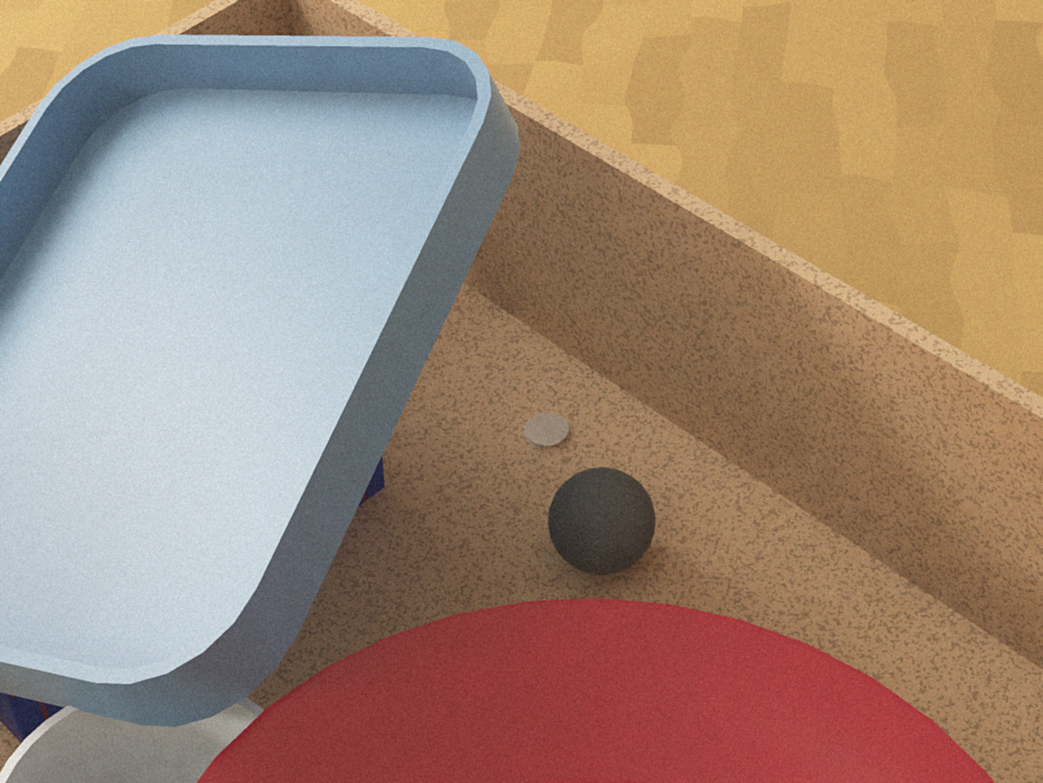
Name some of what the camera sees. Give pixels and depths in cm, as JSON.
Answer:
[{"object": "tray", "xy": [217, 343], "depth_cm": 65.9}, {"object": "coin", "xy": [547, 430], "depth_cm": 78.7}]

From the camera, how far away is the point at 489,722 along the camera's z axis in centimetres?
58.5

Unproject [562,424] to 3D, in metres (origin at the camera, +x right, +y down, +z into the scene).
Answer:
(0.017, 0.013, 0.788)

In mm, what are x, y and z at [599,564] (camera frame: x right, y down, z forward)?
(28, 63, 715)

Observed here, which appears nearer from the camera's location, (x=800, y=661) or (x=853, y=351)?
(x=800, y=661)

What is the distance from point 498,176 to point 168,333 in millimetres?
126

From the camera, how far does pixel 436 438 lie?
79.0 centimetres

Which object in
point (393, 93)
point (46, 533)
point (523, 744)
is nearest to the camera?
point (523, 744)

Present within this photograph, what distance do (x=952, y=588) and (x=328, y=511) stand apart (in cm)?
24.7

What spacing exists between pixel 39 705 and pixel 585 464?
0.228 meters

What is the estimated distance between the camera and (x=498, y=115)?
651 millimetres

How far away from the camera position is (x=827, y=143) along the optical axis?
2.976 feet

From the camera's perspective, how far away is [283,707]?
573 millimetres

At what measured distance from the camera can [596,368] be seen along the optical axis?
809mm

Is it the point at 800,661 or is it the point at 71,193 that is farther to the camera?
the point at 71,193

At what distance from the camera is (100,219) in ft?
2.367

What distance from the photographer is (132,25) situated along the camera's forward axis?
1010 millimetres

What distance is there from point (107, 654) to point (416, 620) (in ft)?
0.516
